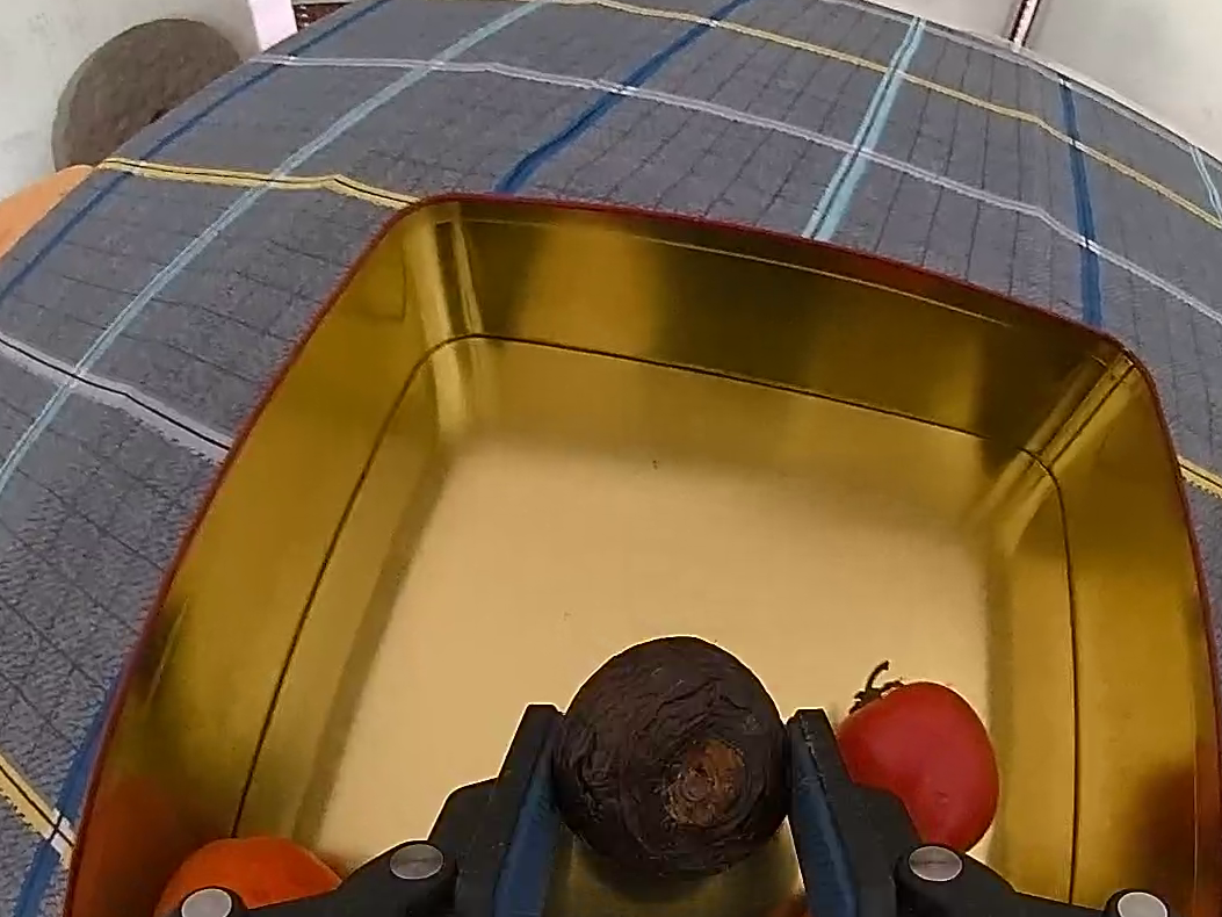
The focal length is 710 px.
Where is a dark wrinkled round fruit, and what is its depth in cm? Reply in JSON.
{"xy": [670, 757], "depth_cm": 10.2}
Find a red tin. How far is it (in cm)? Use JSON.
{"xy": [554, 302], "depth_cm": 16.2}
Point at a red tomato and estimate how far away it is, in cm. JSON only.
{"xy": [925, 763], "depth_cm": 11.0}
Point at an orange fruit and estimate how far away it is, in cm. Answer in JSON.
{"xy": [252, 876], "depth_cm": 9.0}
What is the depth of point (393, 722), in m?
0.133
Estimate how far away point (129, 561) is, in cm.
14.4
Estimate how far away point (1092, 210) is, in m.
0.253
